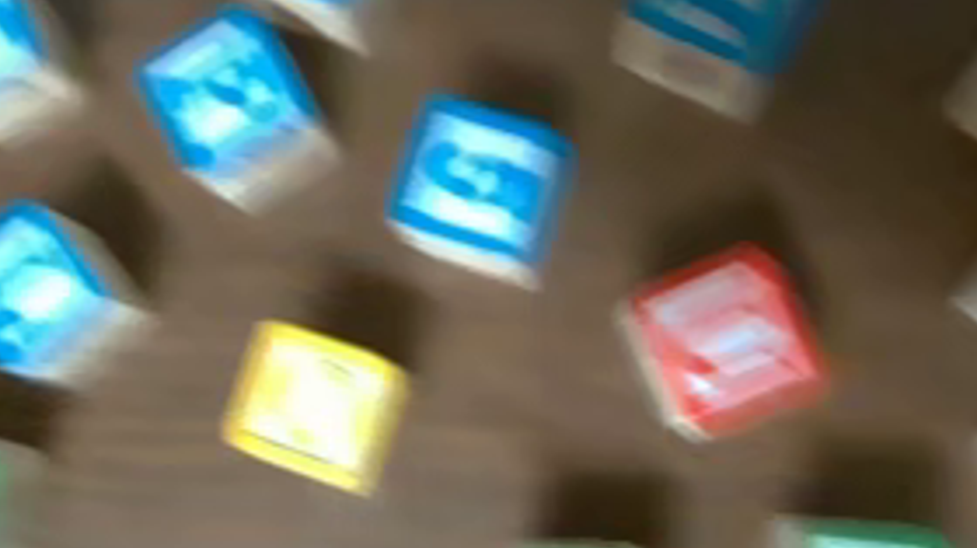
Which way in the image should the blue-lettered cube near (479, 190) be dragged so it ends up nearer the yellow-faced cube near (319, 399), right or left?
left
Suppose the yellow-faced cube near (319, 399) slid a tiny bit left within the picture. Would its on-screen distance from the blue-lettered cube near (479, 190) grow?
yes
